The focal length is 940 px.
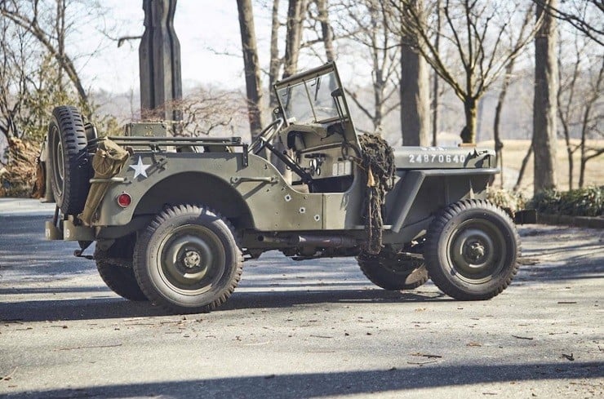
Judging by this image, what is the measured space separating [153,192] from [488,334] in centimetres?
311

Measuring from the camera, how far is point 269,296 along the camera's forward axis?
923 cm

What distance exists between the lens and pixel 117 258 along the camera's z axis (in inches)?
331

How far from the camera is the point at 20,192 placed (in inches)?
821

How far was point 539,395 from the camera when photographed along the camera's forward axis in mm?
4809

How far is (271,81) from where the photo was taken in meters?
27.4

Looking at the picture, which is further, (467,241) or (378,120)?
(378,120)

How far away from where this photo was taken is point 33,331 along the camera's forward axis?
272 inches

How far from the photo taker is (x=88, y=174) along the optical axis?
25.2 ft

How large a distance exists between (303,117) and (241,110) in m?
11.2

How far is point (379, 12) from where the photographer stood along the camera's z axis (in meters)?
21.5

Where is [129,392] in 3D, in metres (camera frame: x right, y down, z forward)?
(-0.89, 1.00, 4.84)

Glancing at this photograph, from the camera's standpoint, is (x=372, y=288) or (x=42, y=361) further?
(x=372, y=288)

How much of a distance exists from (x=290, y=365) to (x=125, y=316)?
259 centimetres

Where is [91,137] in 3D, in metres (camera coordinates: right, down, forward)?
(-1.86, -0.55, 8.23)

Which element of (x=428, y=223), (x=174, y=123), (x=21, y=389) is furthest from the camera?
(x=174, y=123)

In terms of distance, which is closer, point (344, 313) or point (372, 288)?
point (344, 313)

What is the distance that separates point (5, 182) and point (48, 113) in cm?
313

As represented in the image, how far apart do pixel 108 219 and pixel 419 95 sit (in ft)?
42.5

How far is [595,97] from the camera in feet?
104

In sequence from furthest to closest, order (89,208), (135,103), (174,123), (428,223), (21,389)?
(135,103) → (174,123) → (428,223) → (89,208) → (21,389)

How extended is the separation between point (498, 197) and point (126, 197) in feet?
45.7

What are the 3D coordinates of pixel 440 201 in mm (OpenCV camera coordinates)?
(1332, 16, 9000)
